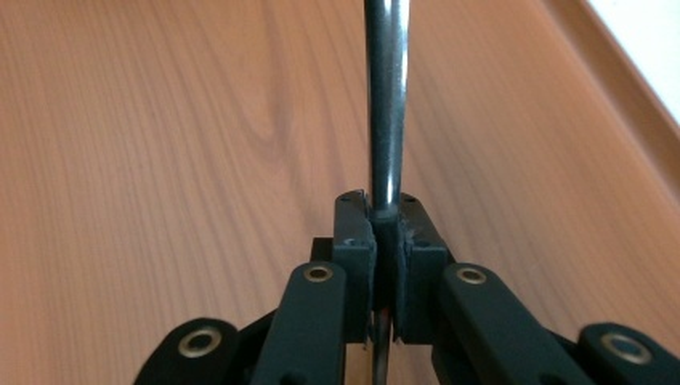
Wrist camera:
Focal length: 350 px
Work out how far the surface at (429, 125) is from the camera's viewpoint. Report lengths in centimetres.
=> ~14.3cm
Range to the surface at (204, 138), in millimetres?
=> ~143mm
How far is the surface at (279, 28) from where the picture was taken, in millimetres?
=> ~159mm
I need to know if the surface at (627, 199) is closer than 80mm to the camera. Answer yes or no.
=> no
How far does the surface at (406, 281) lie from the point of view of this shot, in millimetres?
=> ~73mm
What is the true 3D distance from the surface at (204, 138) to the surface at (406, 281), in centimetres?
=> ~10.7cm
